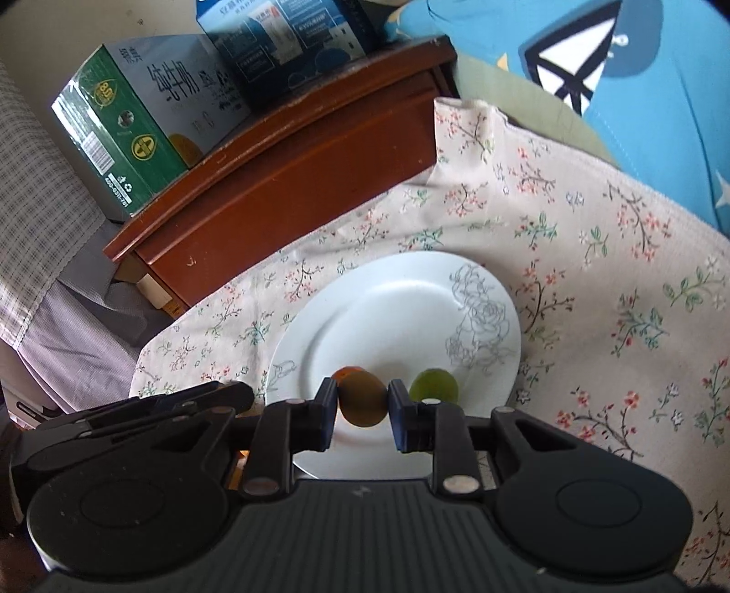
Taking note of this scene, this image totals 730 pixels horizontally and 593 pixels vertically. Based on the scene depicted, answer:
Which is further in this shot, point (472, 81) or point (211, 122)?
point (211, 122)

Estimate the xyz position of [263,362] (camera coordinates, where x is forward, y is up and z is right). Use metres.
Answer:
(0.322, -0.055, -0.094)

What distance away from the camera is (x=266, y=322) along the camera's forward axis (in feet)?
1.18

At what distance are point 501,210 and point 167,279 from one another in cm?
42.2

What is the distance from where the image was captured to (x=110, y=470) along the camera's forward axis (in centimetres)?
5.0

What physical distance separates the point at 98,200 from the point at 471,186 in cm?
87.1

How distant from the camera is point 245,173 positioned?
1.126 feet

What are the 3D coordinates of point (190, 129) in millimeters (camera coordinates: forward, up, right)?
(331, 212, -203)

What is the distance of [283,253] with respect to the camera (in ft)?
1.37

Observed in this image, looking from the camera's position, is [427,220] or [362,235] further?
[362,235]

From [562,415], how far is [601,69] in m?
0.20

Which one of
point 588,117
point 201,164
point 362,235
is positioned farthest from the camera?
point 362,235

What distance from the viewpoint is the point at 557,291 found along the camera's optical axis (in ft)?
0.72

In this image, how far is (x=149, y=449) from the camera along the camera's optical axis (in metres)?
0.06

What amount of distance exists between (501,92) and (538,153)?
7.6cm

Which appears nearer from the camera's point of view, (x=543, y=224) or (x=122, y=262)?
(x=543, y=224)

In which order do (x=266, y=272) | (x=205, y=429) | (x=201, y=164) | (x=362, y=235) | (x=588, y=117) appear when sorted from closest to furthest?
(x=205, y=429), (x=588, y=117), (x=201, y=164), (x=362, y=235), (x=266, y=272)

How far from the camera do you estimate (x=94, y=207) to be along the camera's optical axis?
55.9 centimetres

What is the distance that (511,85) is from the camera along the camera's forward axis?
8.33 inches

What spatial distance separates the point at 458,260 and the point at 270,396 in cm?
19.0

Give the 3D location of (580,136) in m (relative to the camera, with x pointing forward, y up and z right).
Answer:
(0.165, 0.110, 0.142)

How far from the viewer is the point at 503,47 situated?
0.604ft

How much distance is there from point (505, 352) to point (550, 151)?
0.15 meters
